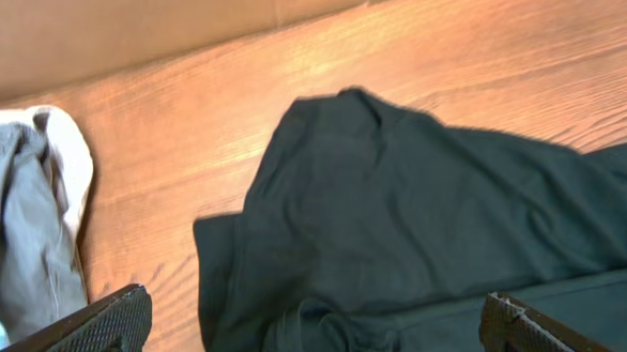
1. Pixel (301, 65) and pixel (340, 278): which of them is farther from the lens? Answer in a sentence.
Pixel (301, 65), it's more distant.
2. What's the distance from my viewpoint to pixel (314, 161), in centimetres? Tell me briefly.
About 43 cm from the camera.
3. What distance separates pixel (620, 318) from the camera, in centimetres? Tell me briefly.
37 cm.
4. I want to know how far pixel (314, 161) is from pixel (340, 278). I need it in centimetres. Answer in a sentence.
I'd say 14 cm.
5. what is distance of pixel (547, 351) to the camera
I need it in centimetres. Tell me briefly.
Depth: 7 cm.
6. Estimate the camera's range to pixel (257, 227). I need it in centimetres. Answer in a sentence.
It's 40 cm away.
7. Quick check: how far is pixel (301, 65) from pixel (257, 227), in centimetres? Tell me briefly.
Close to 22 cm.
